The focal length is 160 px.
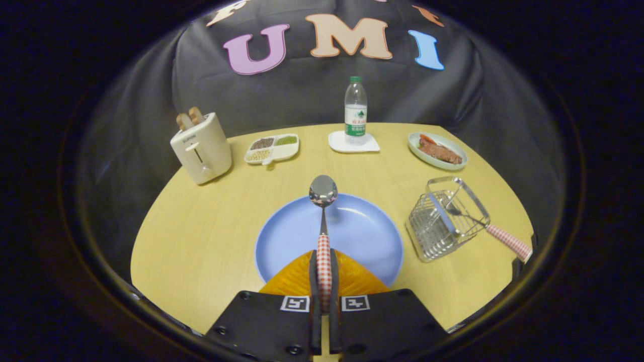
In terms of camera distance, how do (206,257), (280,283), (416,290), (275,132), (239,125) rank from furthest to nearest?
(239,125)
(275,132)
(206,257)
(416,290)
(280,283)

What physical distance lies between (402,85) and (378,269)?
0.733 metres

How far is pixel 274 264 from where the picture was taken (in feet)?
0.635

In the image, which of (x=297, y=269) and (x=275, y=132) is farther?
(x=275, y=132)

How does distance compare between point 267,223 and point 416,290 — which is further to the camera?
point 267,223

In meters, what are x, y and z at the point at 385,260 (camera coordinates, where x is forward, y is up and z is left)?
(0.189, -0.111, -0.079)

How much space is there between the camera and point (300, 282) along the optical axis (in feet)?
0.286

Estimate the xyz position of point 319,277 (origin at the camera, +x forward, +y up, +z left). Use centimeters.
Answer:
(10.0, -7.2, 0.5)

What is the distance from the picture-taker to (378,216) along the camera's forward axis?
0.777 feet

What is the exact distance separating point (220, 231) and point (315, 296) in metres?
0.255

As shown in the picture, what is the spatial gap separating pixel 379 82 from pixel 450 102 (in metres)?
0.395

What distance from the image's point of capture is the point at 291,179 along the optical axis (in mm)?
348

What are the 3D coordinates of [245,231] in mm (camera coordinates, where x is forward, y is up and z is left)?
(246, -85, 136)

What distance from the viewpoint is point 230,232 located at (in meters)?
0.245

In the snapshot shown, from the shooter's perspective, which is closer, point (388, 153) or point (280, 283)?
point (280, 283)

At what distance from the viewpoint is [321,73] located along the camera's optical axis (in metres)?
0.474

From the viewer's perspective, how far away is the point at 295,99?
55.4 centimetres

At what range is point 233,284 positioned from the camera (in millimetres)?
168

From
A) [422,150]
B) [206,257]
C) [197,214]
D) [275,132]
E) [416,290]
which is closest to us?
[416,290]

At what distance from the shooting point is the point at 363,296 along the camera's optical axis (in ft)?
0.208

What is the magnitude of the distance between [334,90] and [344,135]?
0.937 feet

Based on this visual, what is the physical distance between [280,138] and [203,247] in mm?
397

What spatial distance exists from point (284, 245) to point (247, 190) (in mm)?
175
